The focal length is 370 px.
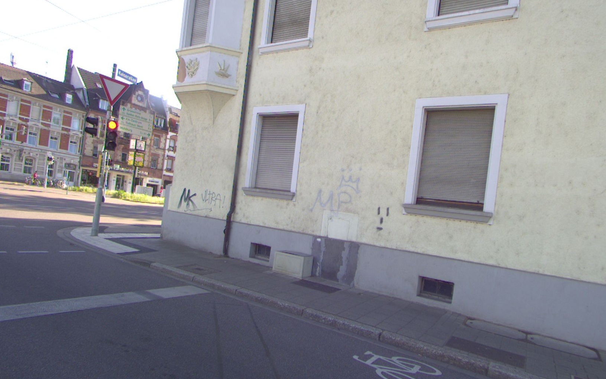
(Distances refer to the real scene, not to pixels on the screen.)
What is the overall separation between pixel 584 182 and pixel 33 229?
12872 mm

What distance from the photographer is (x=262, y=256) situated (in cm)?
865

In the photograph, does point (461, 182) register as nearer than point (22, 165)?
Yes

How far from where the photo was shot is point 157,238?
1085 centimetres

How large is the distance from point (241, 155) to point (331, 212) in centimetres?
292

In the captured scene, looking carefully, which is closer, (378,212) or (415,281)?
(415,281)

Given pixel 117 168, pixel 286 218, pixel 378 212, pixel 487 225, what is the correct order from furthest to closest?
pixel 117 168 > pixel 286 218 > pixel 378 212 > pixel 487 225

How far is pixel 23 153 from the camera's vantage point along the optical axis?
50.3 meters

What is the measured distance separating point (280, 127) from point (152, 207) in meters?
22.9

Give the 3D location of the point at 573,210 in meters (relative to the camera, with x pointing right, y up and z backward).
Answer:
(4.10, -0.30, -5.37)

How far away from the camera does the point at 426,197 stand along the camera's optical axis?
673 centimetres

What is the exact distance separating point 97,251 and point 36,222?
16.8ft

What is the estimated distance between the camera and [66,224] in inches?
491

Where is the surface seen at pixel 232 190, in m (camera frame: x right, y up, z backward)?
(-1.77, -0.04, -9.28)

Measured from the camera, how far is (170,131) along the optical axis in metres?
68.4

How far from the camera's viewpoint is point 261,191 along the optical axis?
28.0 feet

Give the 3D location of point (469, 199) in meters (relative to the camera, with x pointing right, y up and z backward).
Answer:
(2.92, -0.17, -6.31)

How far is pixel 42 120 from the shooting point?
5193 centimetres

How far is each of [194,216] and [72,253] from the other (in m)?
2.86

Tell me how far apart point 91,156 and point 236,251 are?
57677 mm

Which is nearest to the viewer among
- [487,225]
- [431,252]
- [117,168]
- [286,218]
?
[487,225]

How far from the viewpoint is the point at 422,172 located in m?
6.83
